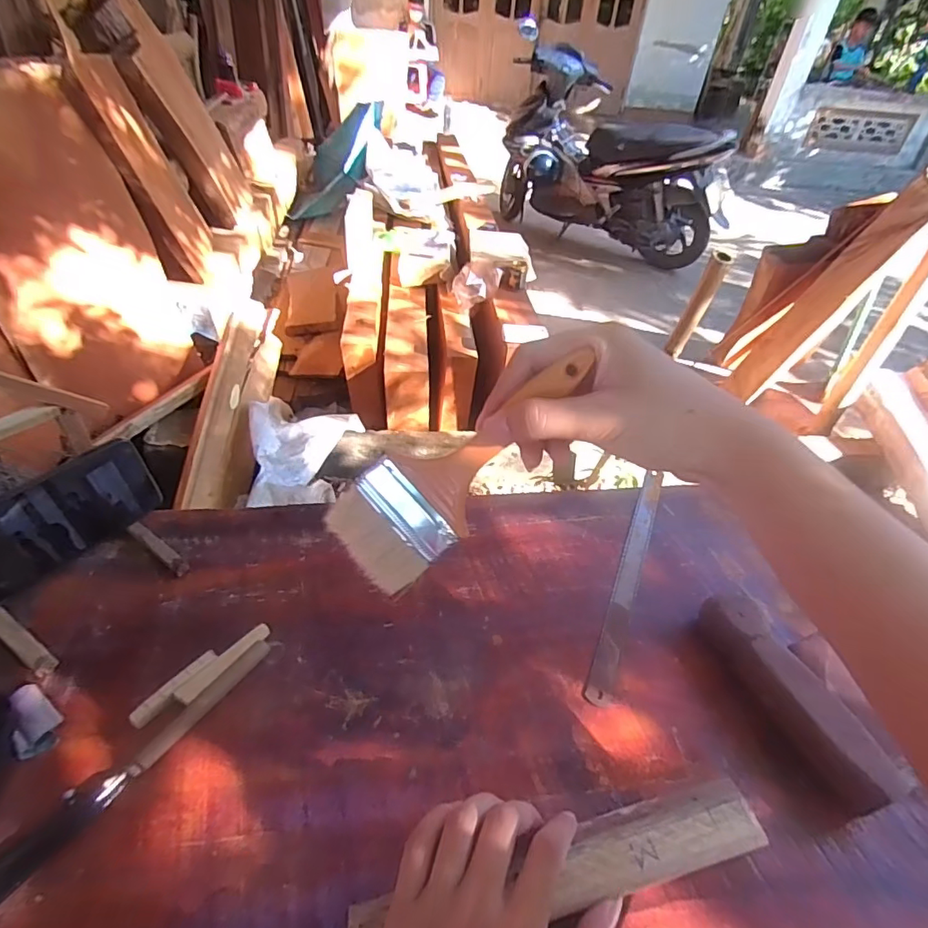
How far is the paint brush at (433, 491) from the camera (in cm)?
30.2
